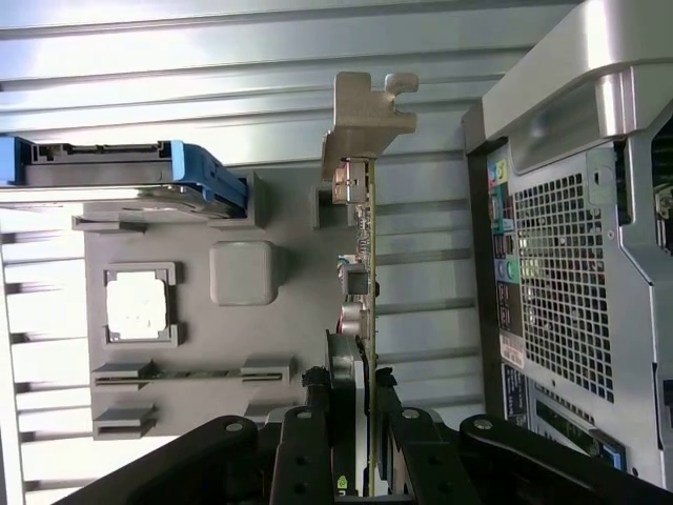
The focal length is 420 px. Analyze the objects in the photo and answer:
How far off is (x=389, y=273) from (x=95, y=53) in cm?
29.5

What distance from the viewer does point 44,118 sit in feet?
1.082

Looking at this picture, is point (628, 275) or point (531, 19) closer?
point (628, 275)

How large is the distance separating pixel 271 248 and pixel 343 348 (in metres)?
0.062

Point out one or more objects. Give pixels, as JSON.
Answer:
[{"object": "gpu", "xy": [363, 254]}]

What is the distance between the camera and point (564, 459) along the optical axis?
0.285 feet

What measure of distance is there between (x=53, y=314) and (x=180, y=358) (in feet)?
0.368

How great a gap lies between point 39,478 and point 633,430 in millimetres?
417

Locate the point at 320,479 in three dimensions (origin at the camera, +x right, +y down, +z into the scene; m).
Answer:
(-0.003, 0.042, 0.077)

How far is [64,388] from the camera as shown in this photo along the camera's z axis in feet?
1.091

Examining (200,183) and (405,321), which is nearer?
(200,183)

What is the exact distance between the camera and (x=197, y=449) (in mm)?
90

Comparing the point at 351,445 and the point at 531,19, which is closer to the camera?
the point at 351,445

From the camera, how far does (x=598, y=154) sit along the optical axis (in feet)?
0.586

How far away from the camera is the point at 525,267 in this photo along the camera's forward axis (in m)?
0.269

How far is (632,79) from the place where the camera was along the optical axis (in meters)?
0.166

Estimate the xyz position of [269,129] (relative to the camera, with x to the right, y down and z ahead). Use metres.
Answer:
(-0.052, -0.102, 0.330)

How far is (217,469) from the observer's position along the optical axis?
3.62 inches
